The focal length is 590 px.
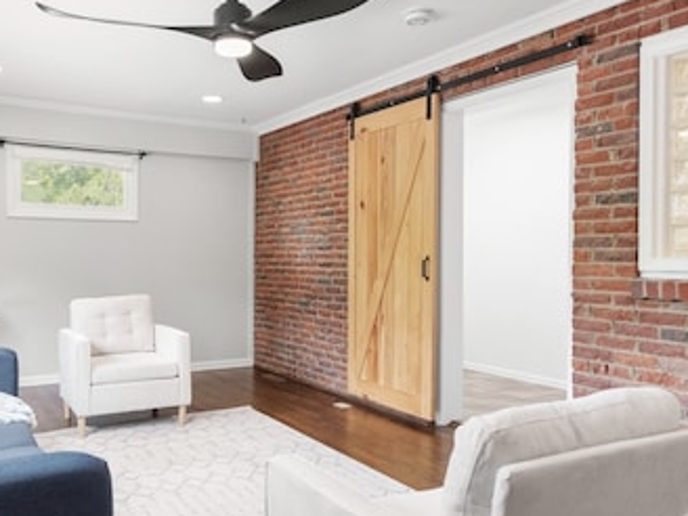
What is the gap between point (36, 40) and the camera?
338 cm

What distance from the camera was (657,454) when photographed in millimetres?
1318

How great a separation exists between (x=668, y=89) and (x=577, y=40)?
518 mm

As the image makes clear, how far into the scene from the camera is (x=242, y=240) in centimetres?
603

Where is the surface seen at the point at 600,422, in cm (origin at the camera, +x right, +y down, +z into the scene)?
(52, 34, 134)

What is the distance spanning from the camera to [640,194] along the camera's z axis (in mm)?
3047

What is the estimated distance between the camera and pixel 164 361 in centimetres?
386

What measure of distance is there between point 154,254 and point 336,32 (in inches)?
118

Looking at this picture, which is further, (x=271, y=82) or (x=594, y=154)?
(x=271, y=82)

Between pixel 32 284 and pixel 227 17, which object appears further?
pixel 32 284

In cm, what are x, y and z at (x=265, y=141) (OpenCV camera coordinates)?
(-82, -117, 588)

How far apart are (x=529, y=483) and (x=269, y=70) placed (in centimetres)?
243

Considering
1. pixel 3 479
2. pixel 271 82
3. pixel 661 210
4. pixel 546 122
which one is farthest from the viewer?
pixel 546 122

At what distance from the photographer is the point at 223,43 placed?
2.59m

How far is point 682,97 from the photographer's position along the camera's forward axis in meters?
2.98

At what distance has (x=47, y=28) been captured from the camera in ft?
10.5

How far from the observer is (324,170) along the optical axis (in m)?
5.10

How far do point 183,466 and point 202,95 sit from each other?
9.67 ft

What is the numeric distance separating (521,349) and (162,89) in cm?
390

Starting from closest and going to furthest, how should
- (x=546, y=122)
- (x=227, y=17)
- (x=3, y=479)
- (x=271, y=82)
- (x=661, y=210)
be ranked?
(x=3, y=479)
(x=227, y=17)
(x=661, y=210)
(x=271, y=82)
(x=546, y=122)

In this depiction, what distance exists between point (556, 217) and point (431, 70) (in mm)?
2068

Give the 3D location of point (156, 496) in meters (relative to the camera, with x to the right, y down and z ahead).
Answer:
(-0.91, 1.14, 2.74)

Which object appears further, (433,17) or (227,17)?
(433,17)
